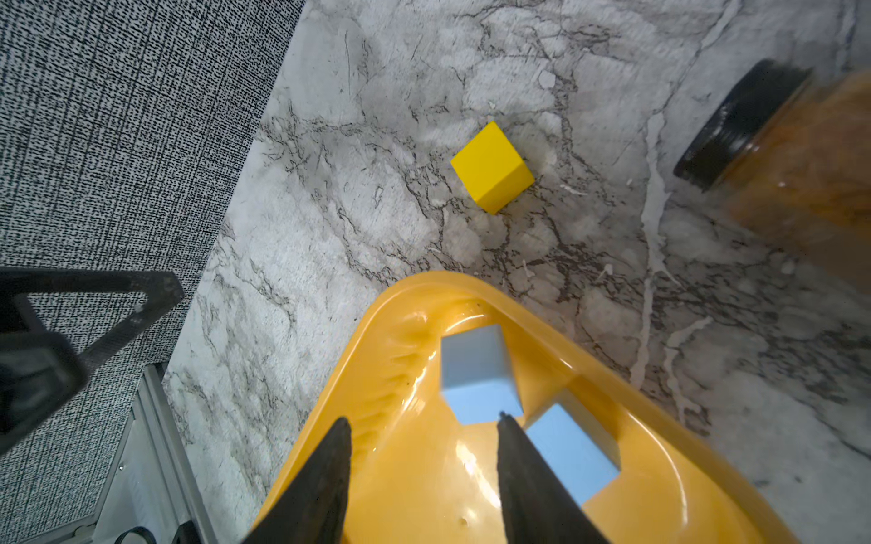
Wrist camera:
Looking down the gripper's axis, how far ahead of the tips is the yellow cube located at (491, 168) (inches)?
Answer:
About 4.1 inches along the axis.
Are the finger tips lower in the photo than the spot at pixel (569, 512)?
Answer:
No.
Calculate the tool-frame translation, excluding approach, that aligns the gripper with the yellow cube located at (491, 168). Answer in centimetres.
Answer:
Move 3.4 centimetres right and 5.8 centimetres up.
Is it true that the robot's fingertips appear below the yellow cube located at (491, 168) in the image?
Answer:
Yes.
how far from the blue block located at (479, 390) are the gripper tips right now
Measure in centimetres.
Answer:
It measures 4.1 centimetres.
